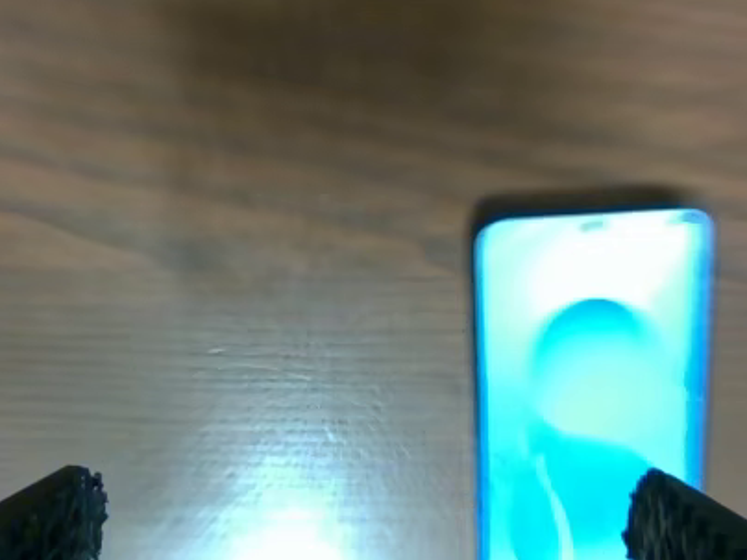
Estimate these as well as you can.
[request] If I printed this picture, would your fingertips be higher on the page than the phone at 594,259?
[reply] No.
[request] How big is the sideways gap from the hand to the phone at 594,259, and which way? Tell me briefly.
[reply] Roughly 0.069 metres to the right.
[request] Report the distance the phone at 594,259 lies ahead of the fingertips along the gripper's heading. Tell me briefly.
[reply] 0.099 metres from the fingertips.
